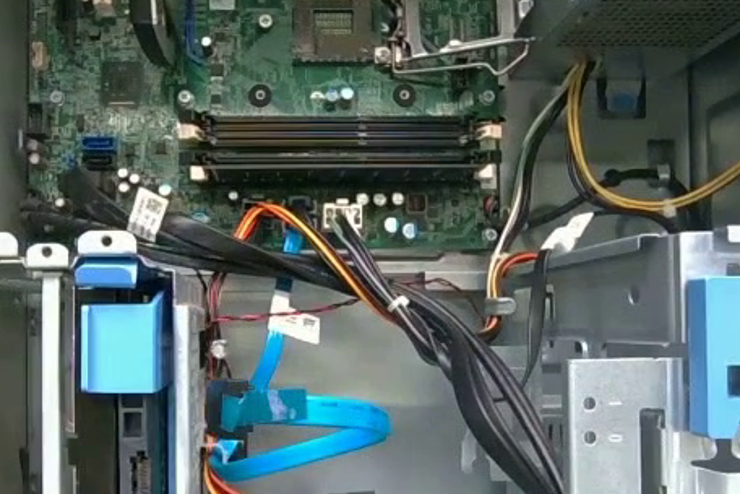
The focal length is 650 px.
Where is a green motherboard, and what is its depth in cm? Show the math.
Position in the image: (276, 103)
Edges: (30, 81), (497, 81)
Size in pixels = 497 - 30 = 467 px
Actual size ~ 24.5 cm
Distance from the camera = focal length * actual size / size in pixels = 650 * 24.5 / 467 = 34.1 cm
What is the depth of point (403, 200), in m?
0.33
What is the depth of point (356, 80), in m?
0.34
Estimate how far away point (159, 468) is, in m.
0.20
